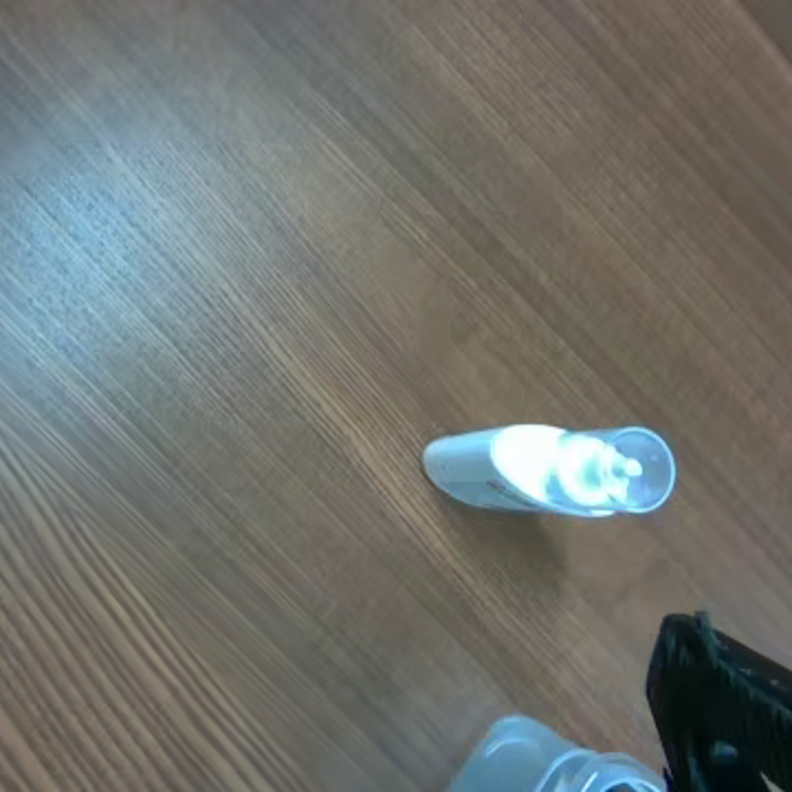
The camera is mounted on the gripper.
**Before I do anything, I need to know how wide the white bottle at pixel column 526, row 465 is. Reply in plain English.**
About 3.3cm.

